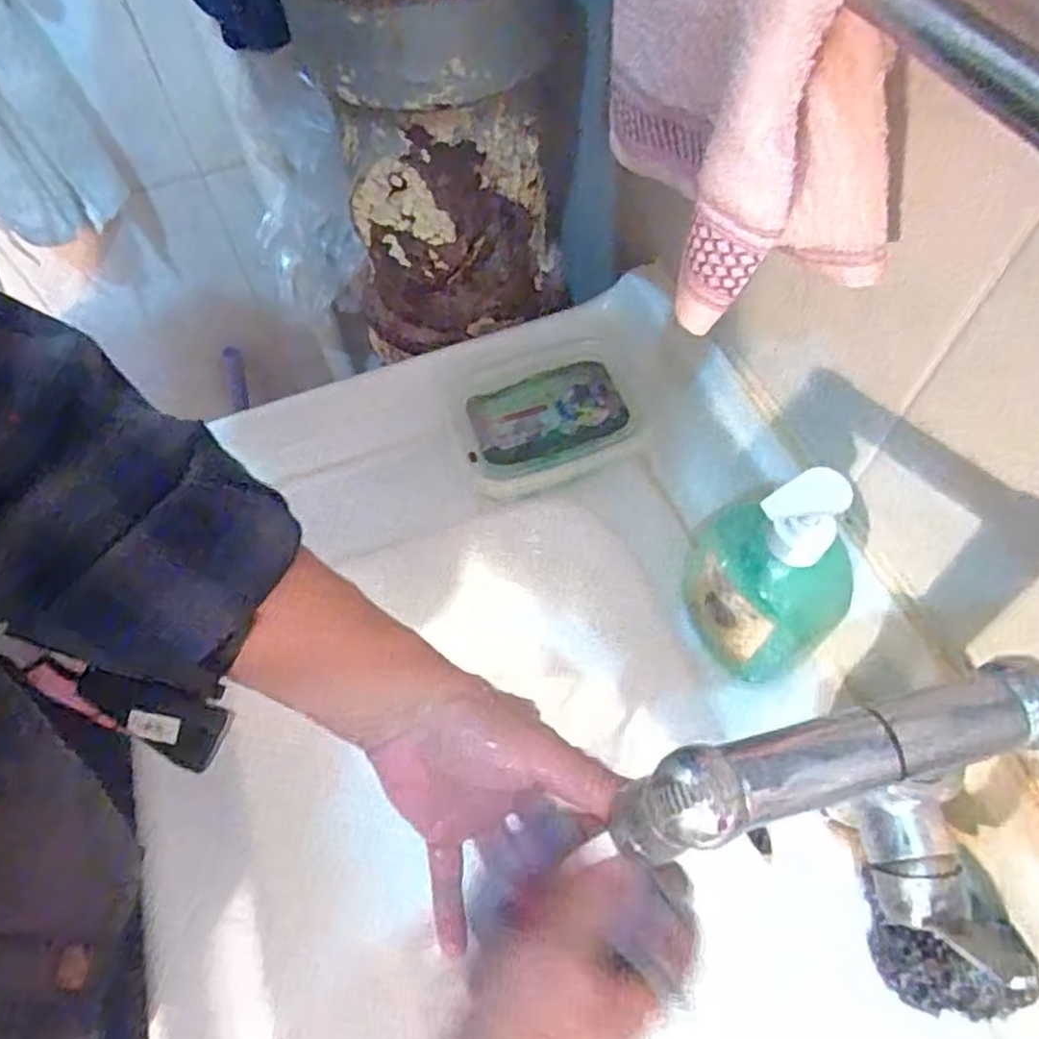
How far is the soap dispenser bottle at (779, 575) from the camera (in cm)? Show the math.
Edges: (771, 489), (771, 680)
True size: about 11.0 cm
Size in the image = 680 - 489 = 191 px
Focal length: about 740 px
Depth = focal length * true size / size in the image = 740 * 11.0 / 191 = 42.6 cm
